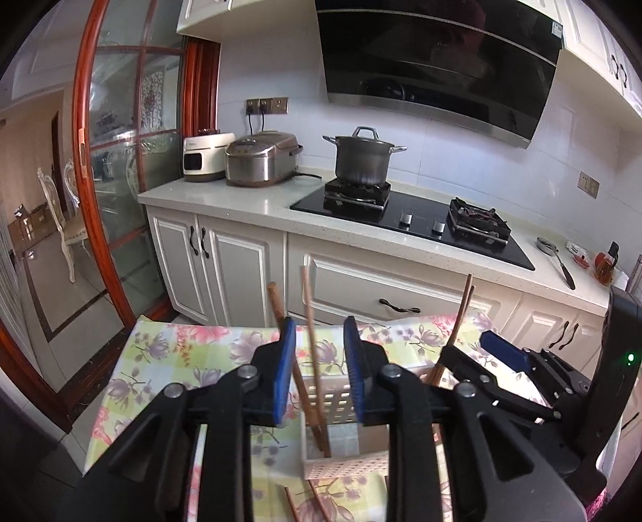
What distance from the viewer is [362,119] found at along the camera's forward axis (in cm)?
98.7

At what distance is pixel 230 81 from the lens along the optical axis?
3.500 ft

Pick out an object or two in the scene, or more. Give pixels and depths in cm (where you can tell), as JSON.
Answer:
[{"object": "floral tablecloth", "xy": [181, 353], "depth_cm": 37.0}, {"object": "white perforated holder", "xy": [341, 402], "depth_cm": 23.9}, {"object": "darker chopstick", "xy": [281, 317]}]

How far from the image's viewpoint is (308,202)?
78.5cm

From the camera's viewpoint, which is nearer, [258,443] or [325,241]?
[258,443]

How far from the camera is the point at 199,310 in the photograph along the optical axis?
3.769 feet

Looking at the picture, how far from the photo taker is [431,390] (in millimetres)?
75

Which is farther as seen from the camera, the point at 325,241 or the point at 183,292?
the point at 183,292

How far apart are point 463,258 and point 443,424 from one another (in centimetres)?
59.4

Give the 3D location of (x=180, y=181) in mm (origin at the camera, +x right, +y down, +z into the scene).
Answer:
(-700, -415, 1056)

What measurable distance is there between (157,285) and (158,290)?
3.7 cm

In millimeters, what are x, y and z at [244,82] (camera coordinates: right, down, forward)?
(-417, -1003, 1051)

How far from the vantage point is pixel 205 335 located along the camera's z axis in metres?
0.416

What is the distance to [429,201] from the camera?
96.5 centimetres

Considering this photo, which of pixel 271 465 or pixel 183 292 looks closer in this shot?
pixel 271 465

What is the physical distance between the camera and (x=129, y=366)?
1.048 feet

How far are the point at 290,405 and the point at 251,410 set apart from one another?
30.1 centimetres

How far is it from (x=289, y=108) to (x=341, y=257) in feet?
2.859
